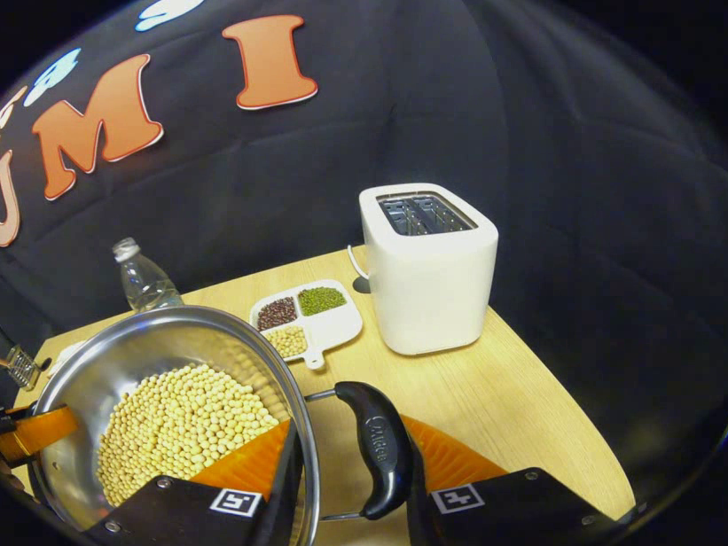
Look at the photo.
Q: Out of point (321,282) and point (333,139), which one is the farther away?
A: Point (333,139).
Q: Determine the distance from point (250,400) to point (333,139).
A: Roughly 21.2 inches.
Q: Now find how far point (110,249) is from point (490,283).
A: Roughly 27.6 inches.
Q: How far is point (279,172) from point (321,282)?
A: Roughly 11.0 inches.
Q: Is point (250,400) more distant from the camera than 10 inches? Write 1 for yes and 0 for no.
A: 0
Q: which is nearer, point (110,249) or point (410,230)
A: Point (410,230).
